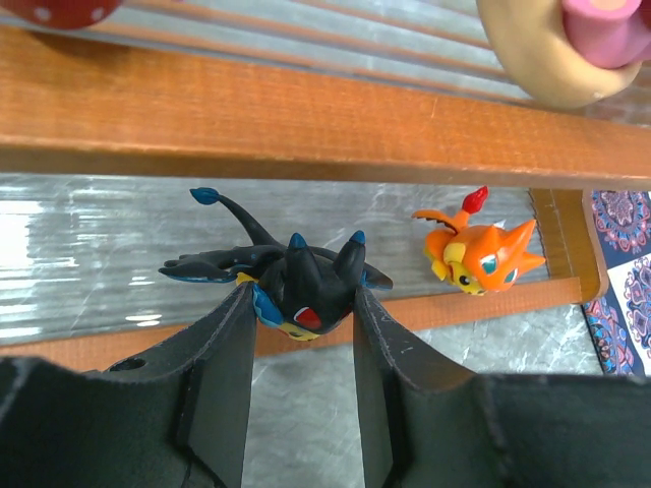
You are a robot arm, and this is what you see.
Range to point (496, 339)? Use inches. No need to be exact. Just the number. 12
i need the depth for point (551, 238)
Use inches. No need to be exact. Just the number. 13
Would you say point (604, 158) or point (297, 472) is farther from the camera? point (297, 472)
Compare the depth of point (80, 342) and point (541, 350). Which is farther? point (541, 350)
